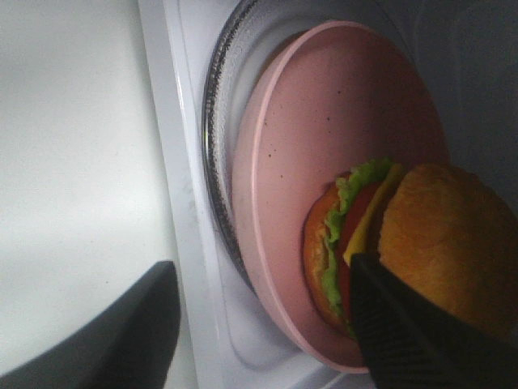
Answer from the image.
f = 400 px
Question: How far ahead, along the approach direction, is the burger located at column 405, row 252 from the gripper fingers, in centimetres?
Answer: 7.9 cm

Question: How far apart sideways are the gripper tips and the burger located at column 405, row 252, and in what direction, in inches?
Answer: 2.7 in right

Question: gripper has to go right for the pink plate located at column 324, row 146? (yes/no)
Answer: yes

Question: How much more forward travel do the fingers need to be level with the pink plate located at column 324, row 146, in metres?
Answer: 0.169 m

